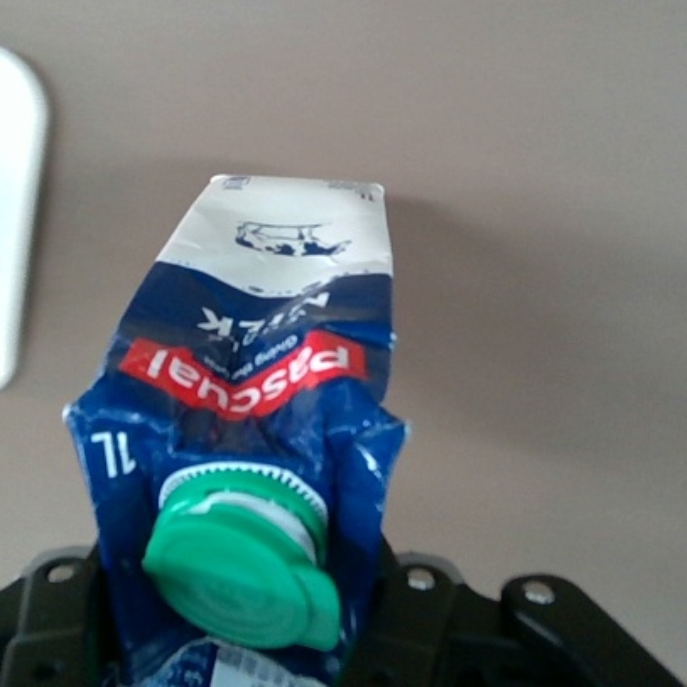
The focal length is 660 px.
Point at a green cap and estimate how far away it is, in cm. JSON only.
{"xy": [237, 544], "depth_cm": 10.8}
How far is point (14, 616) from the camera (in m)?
0.109
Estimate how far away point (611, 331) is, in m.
0.368
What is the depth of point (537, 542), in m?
0.418
